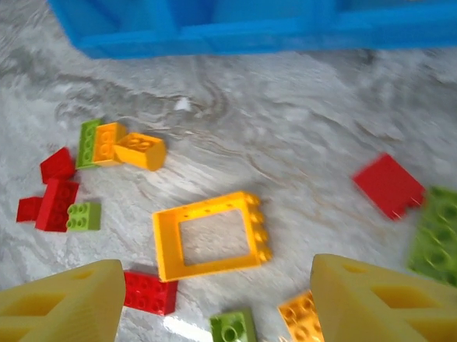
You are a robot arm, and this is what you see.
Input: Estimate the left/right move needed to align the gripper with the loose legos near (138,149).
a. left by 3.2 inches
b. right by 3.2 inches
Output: a. left by 3.2 inches
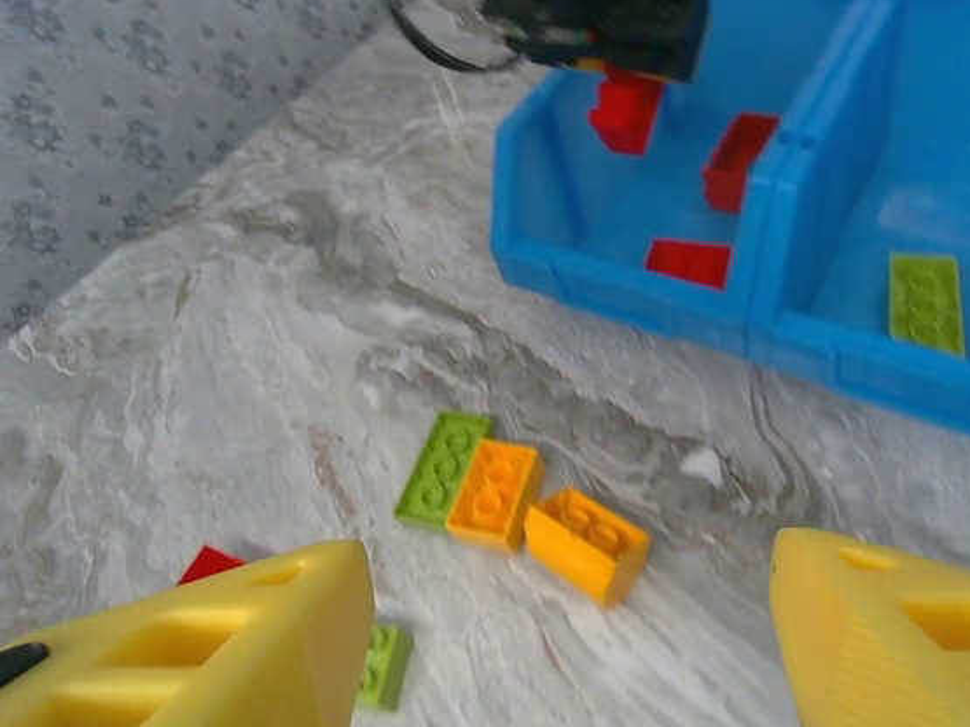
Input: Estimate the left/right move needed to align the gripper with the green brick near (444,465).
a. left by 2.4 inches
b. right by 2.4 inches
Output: a. left by 2.4 inches
